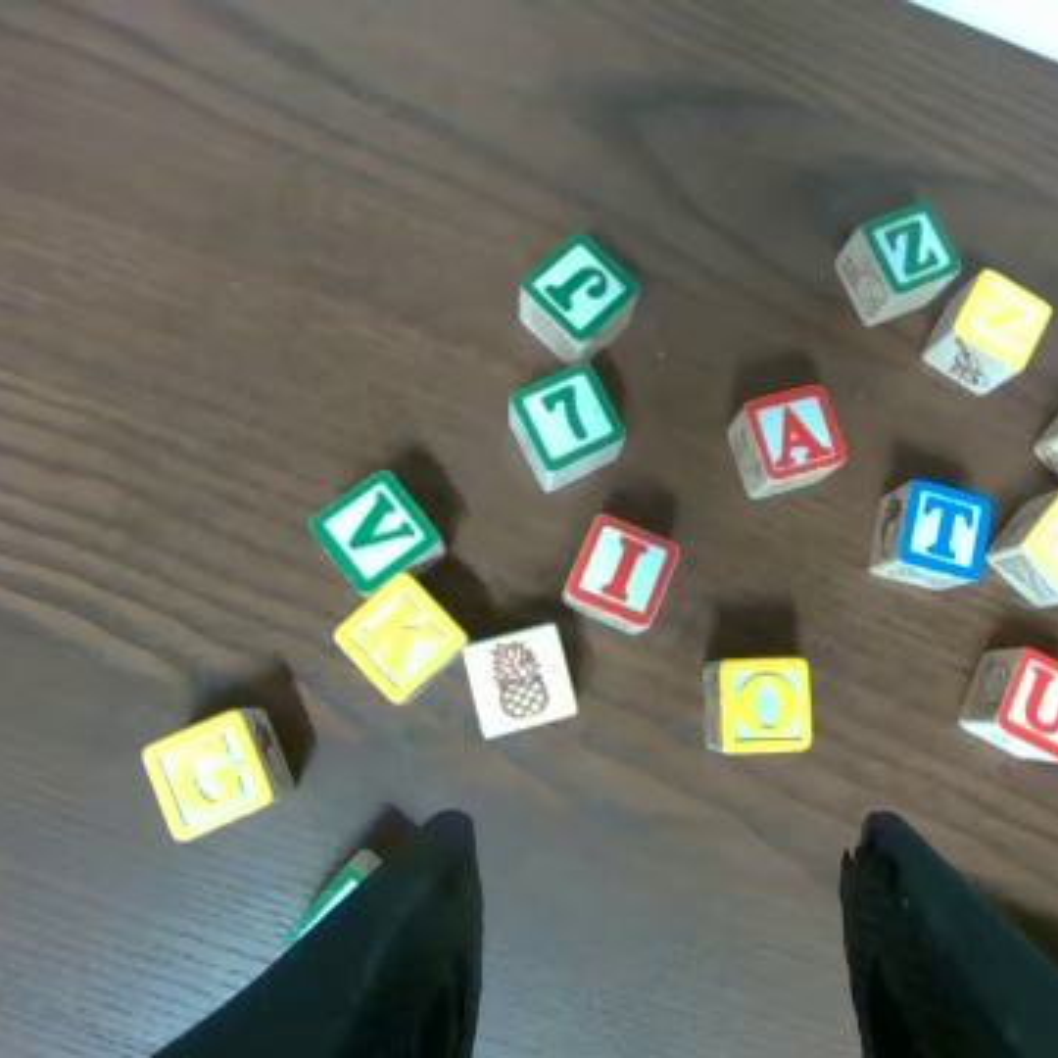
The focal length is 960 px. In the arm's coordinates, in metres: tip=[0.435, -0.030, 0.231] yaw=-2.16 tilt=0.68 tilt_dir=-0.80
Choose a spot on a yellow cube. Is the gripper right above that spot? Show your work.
Yellow cube: at (756, 689)
Spot straight below the gripper: (533, 767)
Error right in the image ~ 0.069 m
Error up in the image ~ 0.027 m
Image right, in the arm's axes = (cos(yaw), sin(yaw)) = (cos(-2.16), sin(-2.16)) = (-0.556, -0.831)
Image up, in the arm's axes = (-sin(yaw), cos(yaw)) = (0.831, -0.556)
Move = error right * image right + error up * image up = 0.069 * (-0.556, -0.831) + 0.027 * (0.831, -0.556) = (-0.016, -0.072) m
Target = tip + move = (0.435, -0.030) + (-0.016, -0.072) = (0.419, -0.102) m
Length of the move = sqrt((-0.016)**2 + (-0.072)**2) = 0.074 m
Lined up (within 0.02 m)? 0.074 >= 0.02, so no
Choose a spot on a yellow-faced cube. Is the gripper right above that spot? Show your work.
Yellow-faced cube: at (398, 636)
Spot straight below the gripper: (533, 767)
Error right in the image ~ -0.045 m
Error up in the image ~ 0.041 m
Image right, in the arm's axes = (cos(yaw), sin(yaw)) = (cos(-2.16), sin(-2.16)) = (-0.556, -0.831)
Image up, in the arm's axes = (-sin(yaw), cos(yaw)) = (0.831, -0.556)
Move = error right * image right + error up * image up = -0.045 * (-0.556, -0.831) + 0.041 * (0.831, -0.556) = (0.059, 0.015) m
Target = tip + move = (0.435, -0.030) + (0.059, 0.015) = (0.494, -0.015) m
Length of the move = sqrt(0.059**2 + 0.015**2) = 0.061 m
Lined up (within 0.02 m)? 0.061 >= 0.02, so no
